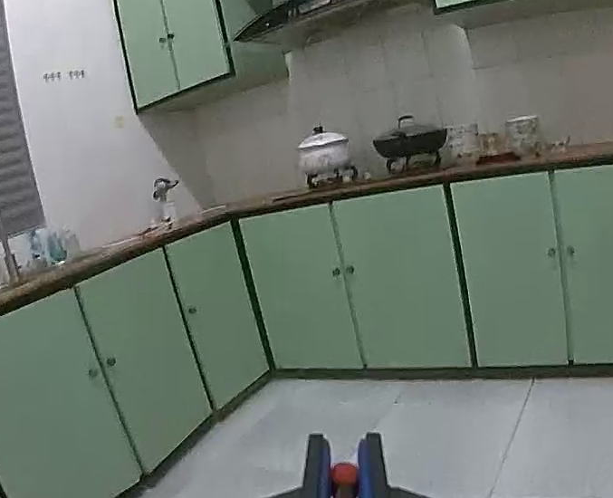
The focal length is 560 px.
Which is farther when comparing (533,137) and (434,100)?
(434,100)

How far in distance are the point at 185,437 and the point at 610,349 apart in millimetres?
1575

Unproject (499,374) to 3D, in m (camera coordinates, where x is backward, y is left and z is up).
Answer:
(-1.960, -0.724, -0.462)

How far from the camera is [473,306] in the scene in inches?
76.06

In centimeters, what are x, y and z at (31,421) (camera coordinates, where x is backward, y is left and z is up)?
(-144.2, 82.4, -48.4)

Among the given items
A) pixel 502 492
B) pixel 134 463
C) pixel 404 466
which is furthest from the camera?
pixel 134 463

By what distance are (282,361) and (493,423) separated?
3.511 ft

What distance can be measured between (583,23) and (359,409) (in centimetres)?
179.3

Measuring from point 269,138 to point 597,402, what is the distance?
1981mm

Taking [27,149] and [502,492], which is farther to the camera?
[27,149]

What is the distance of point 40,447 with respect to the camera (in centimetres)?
144.8

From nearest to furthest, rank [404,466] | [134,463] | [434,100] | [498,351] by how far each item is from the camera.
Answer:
[404,466] → [134,463] → [498,351] → [434,100]

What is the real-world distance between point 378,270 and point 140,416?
102.3 cm

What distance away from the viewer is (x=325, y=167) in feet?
7.628

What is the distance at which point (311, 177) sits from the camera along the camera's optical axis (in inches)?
93.38

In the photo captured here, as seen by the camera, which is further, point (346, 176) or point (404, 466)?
point (346, 176)

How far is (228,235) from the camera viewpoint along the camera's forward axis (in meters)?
2.340

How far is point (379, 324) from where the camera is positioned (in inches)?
84.79

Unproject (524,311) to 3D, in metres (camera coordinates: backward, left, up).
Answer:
(-1.837, -0.765, -0.207)

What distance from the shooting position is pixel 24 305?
4.879 feet

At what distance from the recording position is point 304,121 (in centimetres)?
269.0

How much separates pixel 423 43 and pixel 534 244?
1.072 meters

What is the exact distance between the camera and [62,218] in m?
2.246
